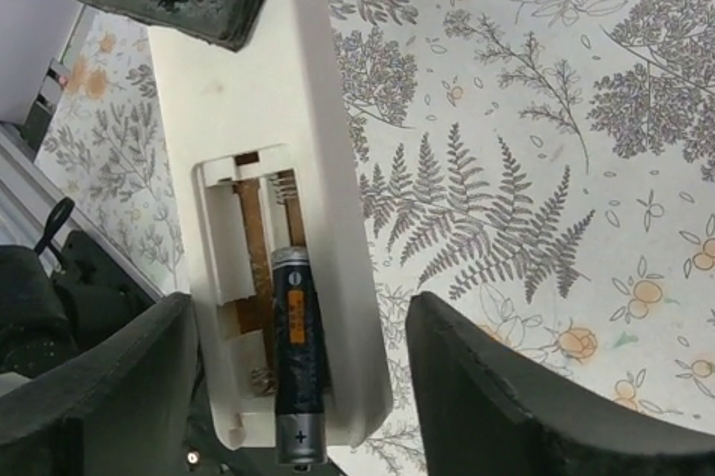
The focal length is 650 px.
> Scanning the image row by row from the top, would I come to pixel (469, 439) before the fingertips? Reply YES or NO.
NO.
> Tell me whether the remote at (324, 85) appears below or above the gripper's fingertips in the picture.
Above.
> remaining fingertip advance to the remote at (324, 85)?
2.3cm.
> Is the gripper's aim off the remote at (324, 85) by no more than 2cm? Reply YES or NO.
NO.
